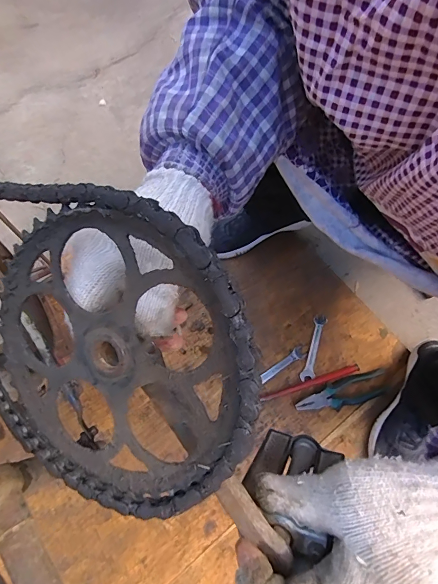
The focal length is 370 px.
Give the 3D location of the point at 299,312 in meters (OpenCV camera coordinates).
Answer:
(0.174, 0.044, 0.799)

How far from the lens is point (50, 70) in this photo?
3.388 ft

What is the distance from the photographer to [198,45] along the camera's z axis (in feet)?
0.872

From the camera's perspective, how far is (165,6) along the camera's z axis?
3.608 feet

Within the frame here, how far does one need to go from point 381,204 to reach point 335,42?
137 mm

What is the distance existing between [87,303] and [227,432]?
0.112 metres

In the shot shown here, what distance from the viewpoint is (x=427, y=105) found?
0.674ft

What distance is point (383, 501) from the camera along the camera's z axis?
0.205 meters

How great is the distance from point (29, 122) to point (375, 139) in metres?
1.020

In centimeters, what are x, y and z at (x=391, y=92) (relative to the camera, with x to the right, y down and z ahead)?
(9.8, -11.4, 20.9)

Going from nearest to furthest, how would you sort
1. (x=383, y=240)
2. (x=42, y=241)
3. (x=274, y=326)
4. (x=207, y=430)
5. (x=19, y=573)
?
(x=207, y=430)
(x=42, y=241)
(x=19, y=573)
(x=383, y=240)
(x=274, y=326)

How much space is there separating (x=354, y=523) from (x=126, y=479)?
134 millimetres

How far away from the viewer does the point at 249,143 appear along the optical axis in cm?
27.4

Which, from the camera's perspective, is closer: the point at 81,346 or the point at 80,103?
the point at 81,346

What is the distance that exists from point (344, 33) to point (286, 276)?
63.2cm

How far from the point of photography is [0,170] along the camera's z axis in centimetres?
92.5

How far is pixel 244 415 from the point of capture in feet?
0.571

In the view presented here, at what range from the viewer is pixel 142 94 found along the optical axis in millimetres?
1004

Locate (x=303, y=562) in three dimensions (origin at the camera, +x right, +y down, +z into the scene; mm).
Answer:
(51, 164, 223)

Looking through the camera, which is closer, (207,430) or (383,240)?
(207,430)

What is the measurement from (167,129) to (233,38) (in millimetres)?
88

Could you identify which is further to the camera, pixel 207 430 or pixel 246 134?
pixel 246 134

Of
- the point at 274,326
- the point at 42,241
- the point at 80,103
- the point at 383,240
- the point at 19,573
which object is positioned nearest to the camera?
the point at 42,241
